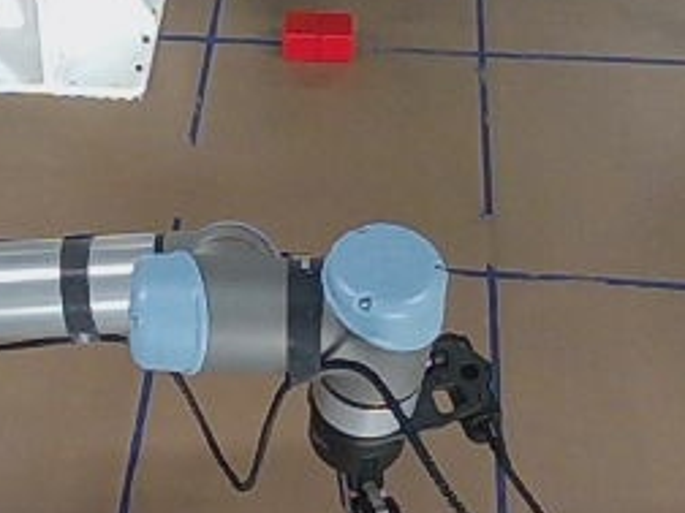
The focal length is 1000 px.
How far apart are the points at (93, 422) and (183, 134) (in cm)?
44.6
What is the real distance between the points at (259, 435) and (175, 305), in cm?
53.4
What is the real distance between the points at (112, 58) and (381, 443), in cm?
90.4
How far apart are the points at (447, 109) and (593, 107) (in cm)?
20.6
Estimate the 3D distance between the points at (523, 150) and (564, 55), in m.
0.209
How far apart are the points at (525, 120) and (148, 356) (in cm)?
92.2
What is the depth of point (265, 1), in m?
1.540
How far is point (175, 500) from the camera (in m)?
1.071
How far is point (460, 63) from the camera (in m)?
1.458
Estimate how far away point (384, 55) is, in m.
1.467
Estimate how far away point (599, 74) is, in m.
1.449
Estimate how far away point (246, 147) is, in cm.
136.2
